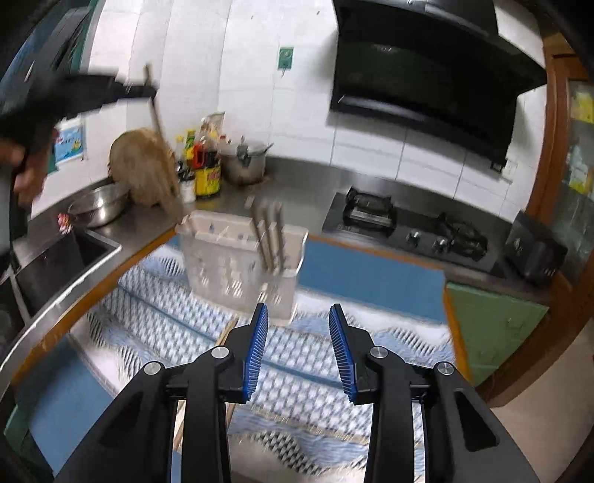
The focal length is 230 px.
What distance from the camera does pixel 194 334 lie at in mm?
323

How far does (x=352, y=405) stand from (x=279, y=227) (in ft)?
0.816

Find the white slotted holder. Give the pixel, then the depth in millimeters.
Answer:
(241,264), 306 millimeters

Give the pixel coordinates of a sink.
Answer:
(56, 260)

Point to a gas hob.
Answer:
(408,227)

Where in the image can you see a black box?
(535, 253)

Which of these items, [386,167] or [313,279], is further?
[386,167]

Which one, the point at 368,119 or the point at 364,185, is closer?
the point at 368,119

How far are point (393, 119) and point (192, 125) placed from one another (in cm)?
92.4

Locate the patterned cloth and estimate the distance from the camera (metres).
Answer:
(297, 357), 0.313 metres

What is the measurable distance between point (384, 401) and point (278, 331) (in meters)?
0.311

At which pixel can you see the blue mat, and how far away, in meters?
(371,275), 0.476 meters

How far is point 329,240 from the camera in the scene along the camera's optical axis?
2.050ft

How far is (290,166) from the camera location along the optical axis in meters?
1.087

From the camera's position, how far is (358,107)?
822 millimetres

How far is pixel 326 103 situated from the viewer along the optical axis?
2.941ft

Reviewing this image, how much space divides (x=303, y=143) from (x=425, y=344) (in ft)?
3.288

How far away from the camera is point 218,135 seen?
100.7 centimetres

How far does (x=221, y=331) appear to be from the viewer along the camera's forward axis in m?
0.334

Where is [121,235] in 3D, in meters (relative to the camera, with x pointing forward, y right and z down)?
(0.565, -0.547, -0.055)

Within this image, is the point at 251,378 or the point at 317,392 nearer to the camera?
the point at 251,378

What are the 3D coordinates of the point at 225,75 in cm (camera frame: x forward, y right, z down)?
(91.4, -38.1, -95.5)

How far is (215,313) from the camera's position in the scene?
1.193ft
